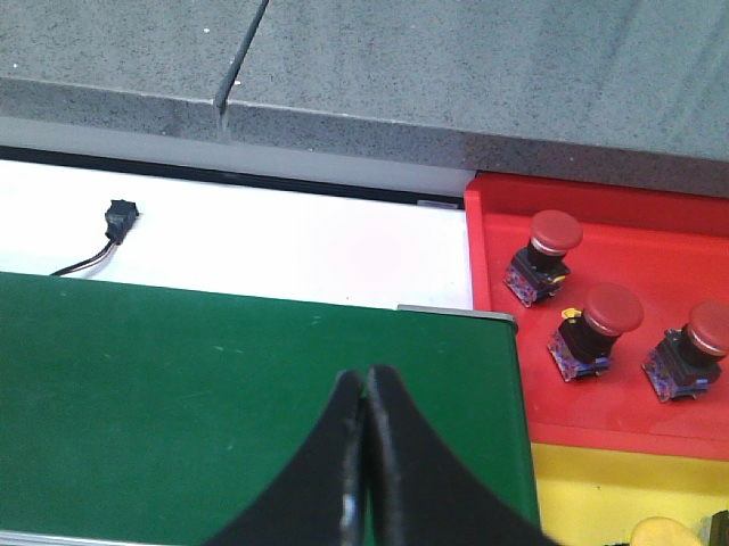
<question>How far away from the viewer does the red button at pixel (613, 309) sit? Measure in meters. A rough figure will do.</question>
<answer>0.36 m.</answer>
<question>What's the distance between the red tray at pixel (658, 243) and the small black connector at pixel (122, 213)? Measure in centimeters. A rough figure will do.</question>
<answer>48 cm.</answer>
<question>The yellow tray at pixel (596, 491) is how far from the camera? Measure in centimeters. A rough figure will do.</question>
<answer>36 cm.</answer>
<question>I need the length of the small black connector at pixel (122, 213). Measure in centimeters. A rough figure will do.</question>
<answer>4 cm.</answer>
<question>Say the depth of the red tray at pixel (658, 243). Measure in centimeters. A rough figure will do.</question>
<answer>51 cm.</answer>
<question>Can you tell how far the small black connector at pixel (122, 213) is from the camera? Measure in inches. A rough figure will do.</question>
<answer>19 in.</answer>
